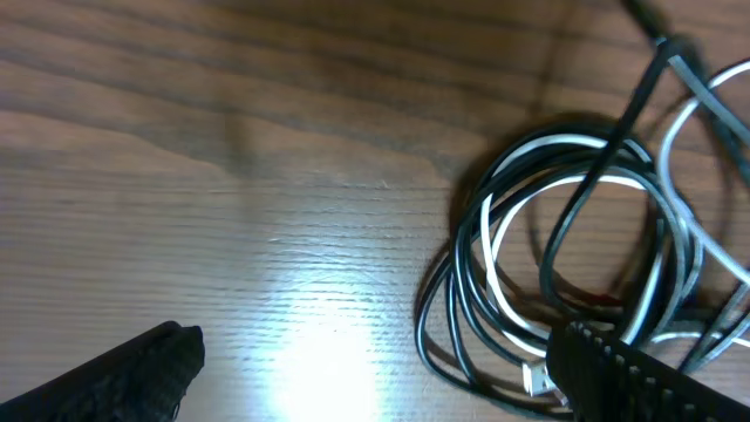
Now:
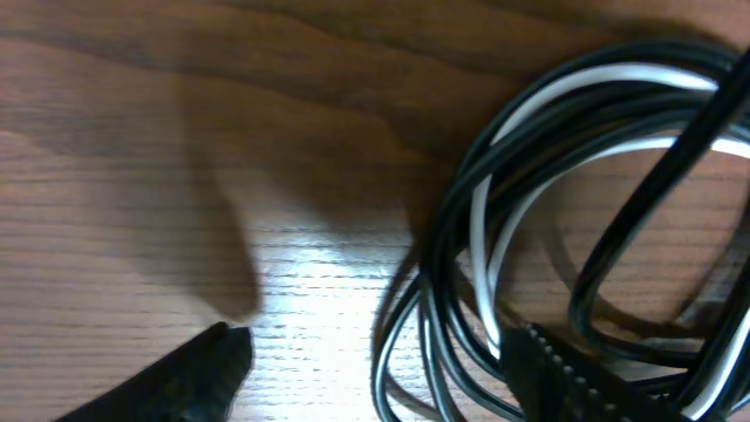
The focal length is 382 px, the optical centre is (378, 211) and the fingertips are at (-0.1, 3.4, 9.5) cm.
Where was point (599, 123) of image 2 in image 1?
[550, 166]
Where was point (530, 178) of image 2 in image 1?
[514, 197]
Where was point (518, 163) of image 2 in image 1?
[507, 187]
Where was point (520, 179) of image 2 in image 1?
[508, 197]
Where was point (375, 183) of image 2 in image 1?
[424, 199]
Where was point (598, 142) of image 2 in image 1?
[550, 177]
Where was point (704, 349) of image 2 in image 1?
[625, 309]
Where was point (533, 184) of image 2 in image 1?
[515, 201]
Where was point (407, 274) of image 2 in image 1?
[439, 258]
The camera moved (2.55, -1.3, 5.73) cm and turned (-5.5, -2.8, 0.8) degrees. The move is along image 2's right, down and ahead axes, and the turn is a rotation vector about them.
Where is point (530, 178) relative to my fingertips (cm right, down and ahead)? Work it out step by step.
Same point in image 1: (514, 197)
Lens distortion: small
With the camera's turn undone = (514, 197) rotated by (5.5, 2.8, -0.8) degrees = (536, 157)
Shift in y = 157 − 178 = -21 px
Pixels from centre = 157 − 211 = -54 px
Depth = (focal length × move down − pixels from centre × move ahead) / shift = (382 × (-1.3) − (-54) × 5.73) / (-21) = (-496.6 − (-309.42)) / (-21) = -187.18 / (-21) = 8.9 cm
Right of the camera = (x − centre x) × depth / focal length = (530 − 378) × 8.9 / 382 = 3.5 cm
Down from the camera = (y − centre y) × depth / focal length = (178 − 211) × 8.9 / 382 = -0.8 cm
Offset = (right, down, depth) − fingertips = (3.5, -0.8, 8.9) − (-0.1, 3.4, 9.5) = (3.6, -4.2, -0.6) cm
Is that point where the fingertips would close? no
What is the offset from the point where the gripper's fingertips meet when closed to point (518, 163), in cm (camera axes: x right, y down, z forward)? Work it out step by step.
Same point in image 1: (507, 187)
Lens distortion: small
With the camera's turn undone = (507, 187) rotated by (5.5, 2.8, -0.8) degrees = (529, 147)
Shift in y = 147 − 163 = -16 px
Pixels from centre = 147 − 211 = -64 px
Depth = (focal length × move down − pixels from centre × move ahead) / shift = (382 × (-1.3) − (-64) × 5.73) / (-16) = (-496.6 − (-366.72)) / (-16) = -129.88 / (-16) = 8.1 cm
Right of the camera = (x − centre x) × depth / focal length = (518 − 378) × 8.1 / 382 = 3.0 cm
Down from the camera = (y − centre y) × depth / focal length = (163 − 211) × 8.1 / 382 = -1.0 cm
Offset = (right, down, depth) − fingertips = (3.0, -1.0, 8.1) − (-0.1, 3.4, 9.5) = (3.1, -4.4, -1.4) cm
Is that point where the fingertips would close? no
